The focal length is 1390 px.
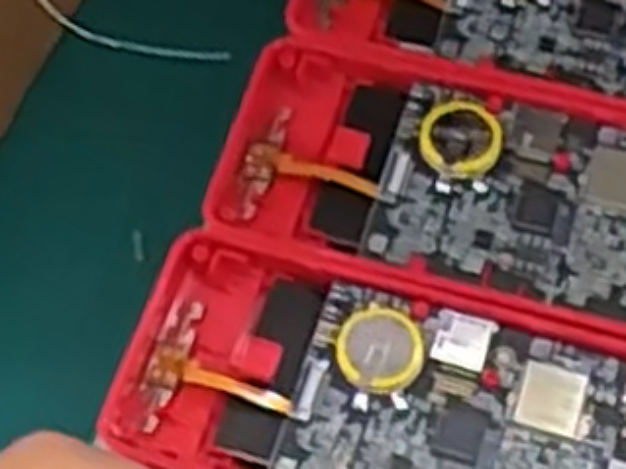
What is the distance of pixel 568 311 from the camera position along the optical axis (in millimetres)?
333

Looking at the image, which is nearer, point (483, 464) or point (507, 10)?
point (483, 464)

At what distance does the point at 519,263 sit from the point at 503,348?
0.081 feet

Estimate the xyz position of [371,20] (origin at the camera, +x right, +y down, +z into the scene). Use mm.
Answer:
(16, -59, 387)

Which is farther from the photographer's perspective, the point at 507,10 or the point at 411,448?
the point at 507,10

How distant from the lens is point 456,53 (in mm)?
373

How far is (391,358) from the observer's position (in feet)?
1.066

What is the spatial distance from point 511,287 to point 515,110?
0.051 metres

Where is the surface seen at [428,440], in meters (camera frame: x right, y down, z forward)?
(0.027, 0.047, 0.318)

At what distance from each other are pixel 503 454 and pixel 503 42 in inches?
4.63

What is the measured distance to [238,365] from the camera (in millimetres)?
330

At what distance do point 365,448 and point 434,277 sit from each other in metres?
0.048

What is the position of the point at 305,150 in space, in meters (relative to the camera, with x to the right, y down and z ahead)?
(-0.002, -0.022, 0.368)

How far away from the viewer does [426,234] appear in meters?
0.346

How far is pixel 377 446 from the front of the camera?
0.317 metres

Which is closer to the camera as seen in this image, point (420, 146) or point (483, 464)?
point (483, 464)

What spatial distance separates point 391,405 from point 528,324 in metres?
0.039

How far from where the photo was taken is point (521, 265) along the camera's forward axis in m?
0.341

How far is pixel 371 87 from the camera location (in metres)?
0.372

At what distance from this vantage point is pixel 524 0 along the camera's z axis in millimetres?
382

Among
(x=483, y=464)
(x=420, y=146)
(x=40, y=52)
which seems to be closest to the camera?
(x=483, y=464)

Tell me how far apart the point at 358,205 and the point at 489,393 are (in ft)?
0.203

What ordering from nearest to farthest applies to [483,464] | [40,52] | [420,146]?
1. [483,464]
2. [420,146]
3. [40,52]
